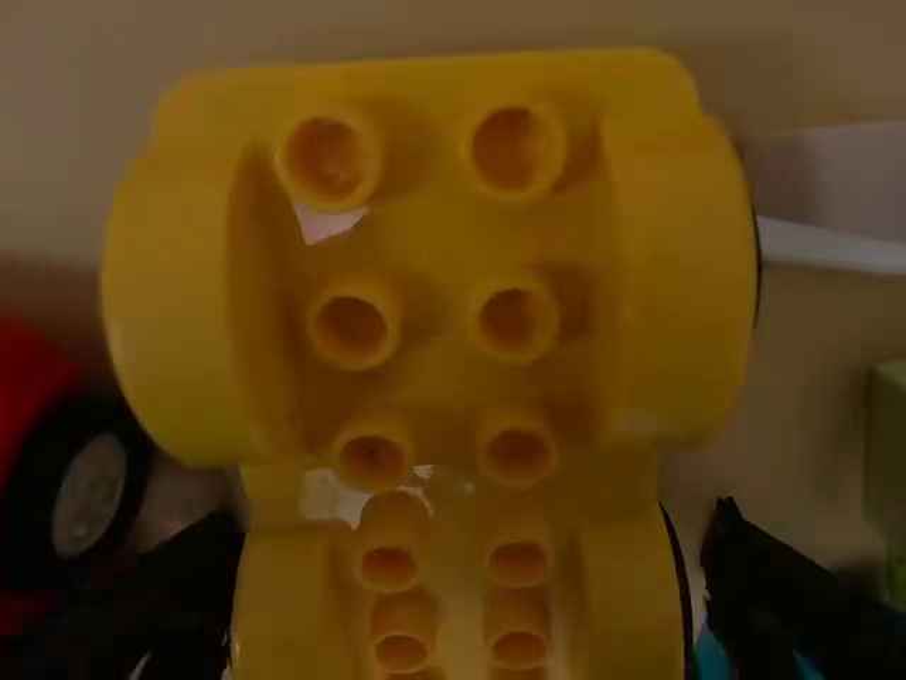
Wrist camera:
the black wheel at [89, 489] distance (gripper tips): 0.058 m
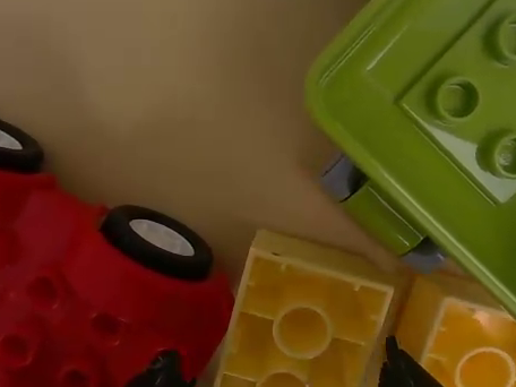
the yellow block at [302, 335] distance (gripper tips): 0.010 m
